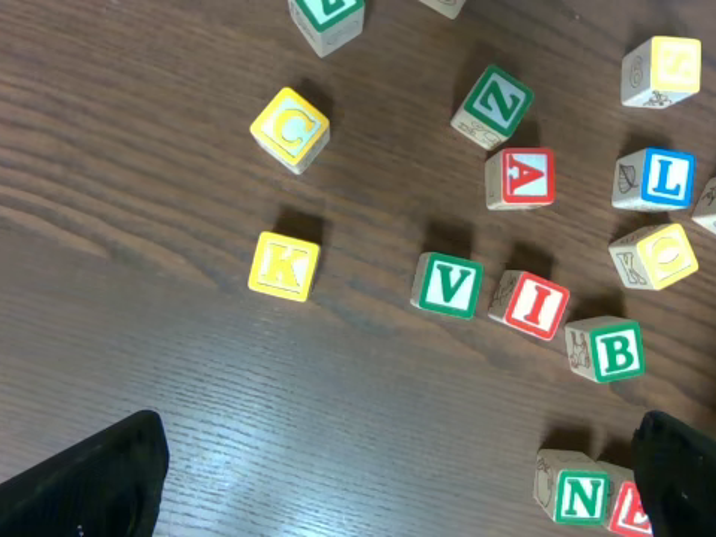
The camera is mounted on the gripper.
estimated width of the red-faced cube at (519, 169): 1.5 inches.
